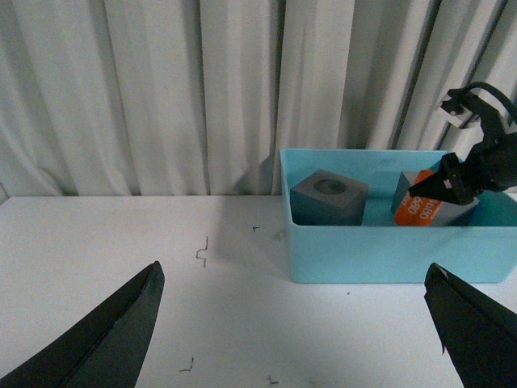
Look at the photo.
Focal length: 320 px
Q: how far are the fingertips from the orange cylinder @ x=422, y=209?
Answer:
42.0 cm from the fingertips.
